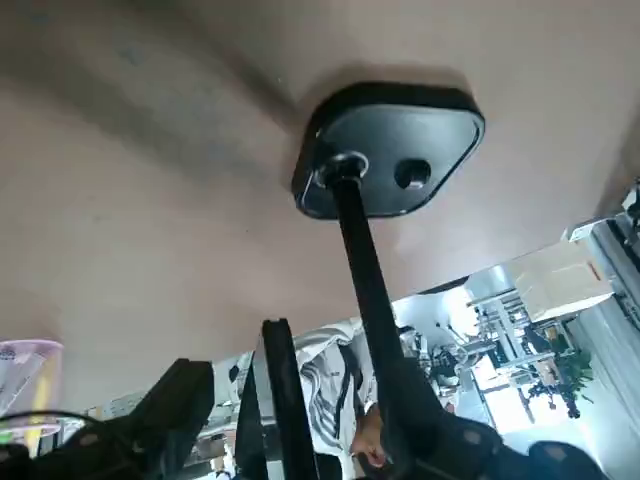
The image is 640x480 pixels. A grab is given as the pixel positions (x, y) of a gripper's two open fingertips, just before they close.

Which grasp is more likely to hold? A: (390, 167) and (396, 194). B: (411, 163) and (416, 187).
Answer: B

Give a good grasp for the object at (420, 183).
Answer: [[414, 193], [420, 153]]

